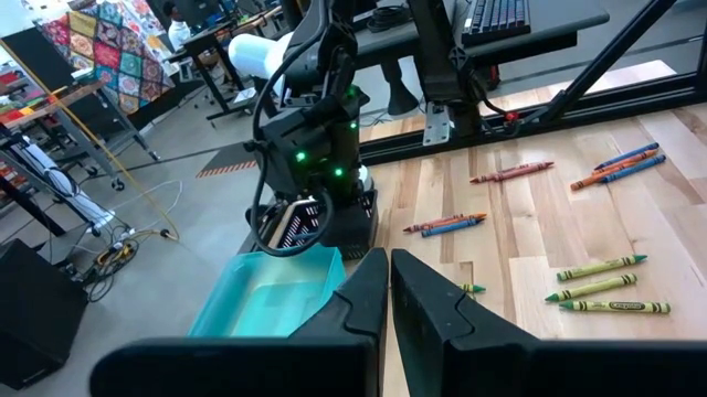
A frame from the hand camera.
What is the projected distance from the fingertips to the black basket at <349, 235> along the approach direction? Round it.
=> 35 cm
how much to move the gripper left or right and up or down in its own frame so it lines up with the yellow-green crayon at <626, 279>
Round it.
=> Right by 27 cm, down by 15 cm
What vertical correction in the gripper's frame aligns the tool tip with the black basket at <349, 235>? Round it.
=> Down by 16 cm
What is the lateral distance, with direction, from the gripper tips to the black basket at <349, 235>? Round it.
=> Left by 2 cm
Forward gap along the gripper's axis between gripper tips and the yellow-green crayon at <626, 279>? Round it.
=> 22 cm
